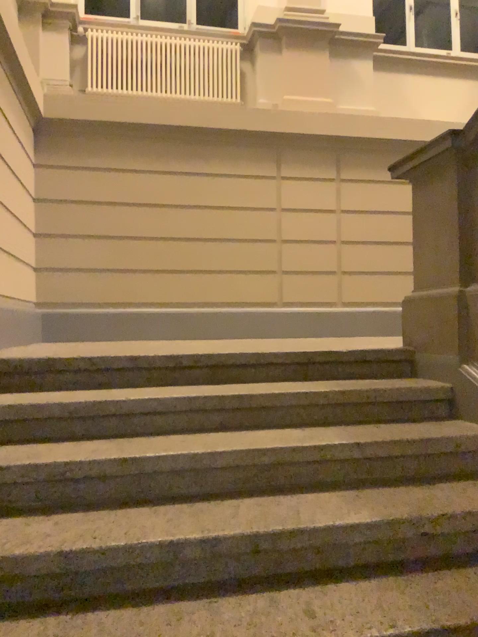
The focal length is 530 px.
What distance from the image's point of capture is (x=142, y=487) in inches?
71.4

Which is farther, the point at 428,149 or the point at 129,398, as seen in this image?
the point at 428,149

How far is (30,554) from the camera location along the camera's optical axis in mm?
1414

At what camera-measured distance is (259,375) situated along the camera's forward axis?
8.05 feet

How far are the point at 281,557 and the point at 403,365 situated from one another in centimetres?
137

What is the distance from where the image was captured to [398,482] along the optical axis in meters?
1.96

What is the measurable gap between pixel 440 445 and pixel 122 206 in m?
3.60

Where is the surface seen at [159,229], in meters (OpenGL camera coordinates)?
(-0.72, 0.76, -4.87)

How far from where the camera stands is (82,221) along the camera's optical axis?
4.72 m

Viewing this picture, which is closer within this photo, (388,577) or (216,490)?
(388,577)

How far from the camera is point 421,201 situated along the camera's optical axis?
2613mm

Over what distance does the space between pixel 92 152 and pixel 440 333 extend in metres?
3.55

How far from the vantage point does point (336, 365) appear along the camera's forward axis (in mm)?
2631

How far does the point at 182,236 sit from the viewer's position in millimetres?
4922

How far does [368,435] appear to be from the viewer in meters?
1.99

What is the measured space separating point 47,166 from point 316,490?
389 centimetres

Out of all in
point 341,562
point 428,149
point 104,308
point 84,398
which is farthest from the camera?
point 104,308

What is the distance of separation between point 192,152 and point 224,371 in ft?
10.2

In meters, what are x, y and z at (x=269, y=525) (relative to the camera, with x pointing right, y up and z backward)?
(0.09, -0.63, -1.57)

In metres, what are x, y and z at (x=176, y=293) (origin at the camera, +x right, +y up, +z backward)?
(-0.56, 0.16, -4.89)

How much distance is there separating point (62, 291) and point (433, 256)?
321 cm

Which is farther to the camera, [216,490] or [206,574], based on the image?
[216,490]

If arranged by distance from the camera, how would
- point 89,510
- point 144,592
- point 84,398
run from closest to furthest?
point 144,592
point 89,510
point 84,398
